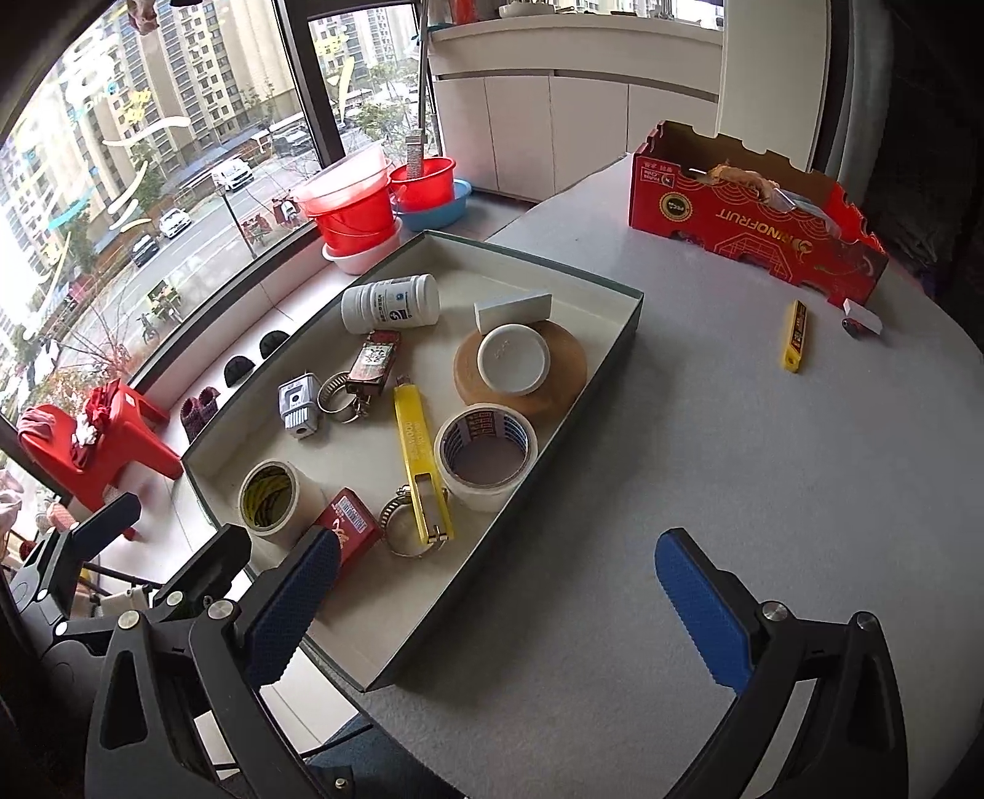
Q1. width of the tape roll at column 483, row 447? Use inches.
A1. around 2.0 inches

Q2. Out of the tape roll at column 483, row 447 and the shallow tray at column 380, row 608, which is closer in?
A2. the shallow tray

